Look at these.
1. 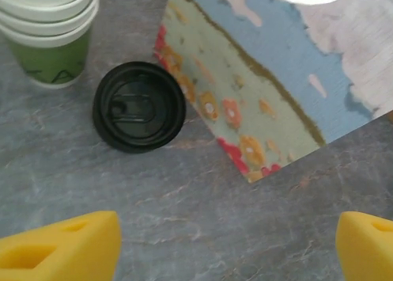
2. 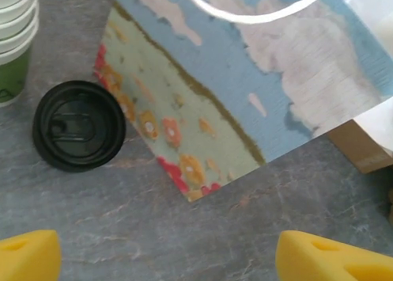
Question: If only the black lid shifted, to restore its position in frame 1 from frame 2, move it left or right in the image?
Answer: right

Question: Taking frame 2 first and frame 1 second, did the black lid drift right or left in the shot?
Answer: right

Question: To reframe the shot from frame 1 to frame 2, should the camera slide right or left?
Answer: right

